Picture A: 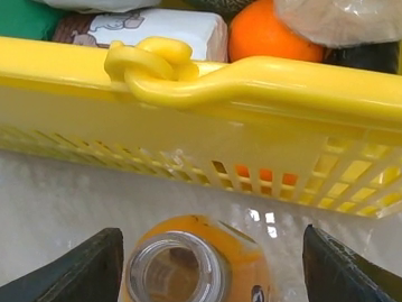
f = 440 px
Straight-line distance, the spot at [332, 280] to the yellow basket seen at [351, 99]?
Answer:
0.047 meters
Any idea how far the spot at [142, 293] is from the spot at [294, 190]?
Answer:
0.168 meters
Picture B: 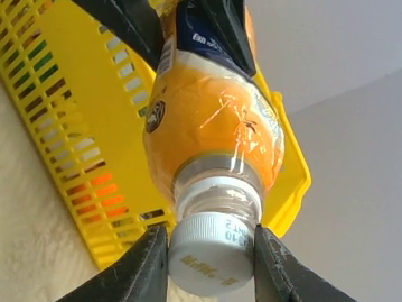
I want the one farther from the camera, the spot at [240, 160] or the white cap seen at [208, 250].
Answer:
The spot at [240, 160]
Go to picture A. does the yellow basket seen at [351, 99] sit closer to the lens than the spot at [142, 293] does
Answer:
Yes
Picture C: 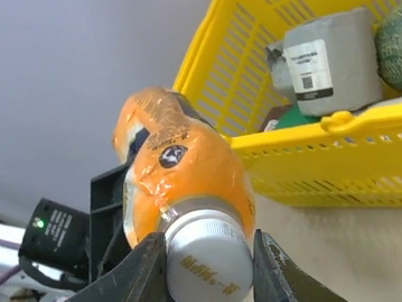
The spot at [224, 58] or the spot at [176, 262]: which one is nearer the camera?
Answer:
The spot at [176, 262]
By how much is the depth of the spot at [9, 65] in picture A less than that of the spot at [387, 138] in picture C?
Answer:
0.217 meters
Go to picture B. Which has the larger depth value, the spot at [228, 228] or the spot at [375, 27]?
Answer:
The spot at [375, 27]
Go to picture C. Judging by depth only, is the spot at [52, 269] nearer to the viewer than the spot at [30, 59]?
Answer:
Yes
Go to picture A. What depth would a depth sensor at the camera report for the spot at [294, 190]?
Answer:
0.288 meters
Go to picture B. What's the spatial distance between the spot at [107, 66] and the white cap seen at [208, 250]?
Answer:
0.382 meters
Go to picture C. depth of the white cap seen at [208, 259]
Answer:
0.141 meters
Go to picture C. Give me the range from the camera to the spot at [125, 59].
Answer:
0.720 meters
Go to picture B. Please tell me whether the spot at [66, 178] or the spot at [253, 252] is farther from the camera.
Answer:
The spot at [66, 178]
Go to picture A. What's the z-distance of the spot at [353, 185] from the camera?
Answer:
0.239 meters
